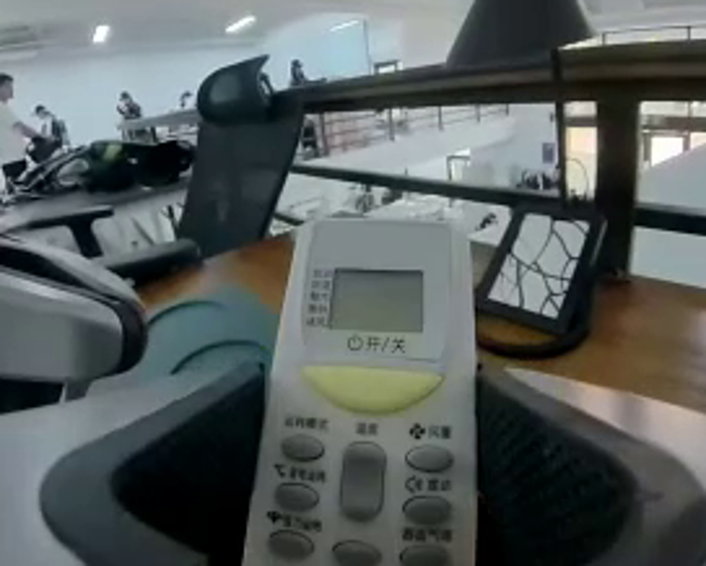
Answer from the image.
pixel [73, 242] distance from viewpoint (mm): 989
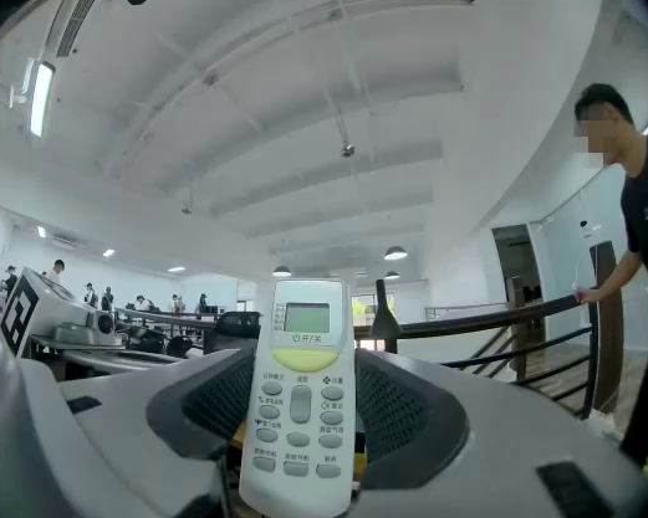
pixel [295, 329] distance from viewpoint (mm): 97
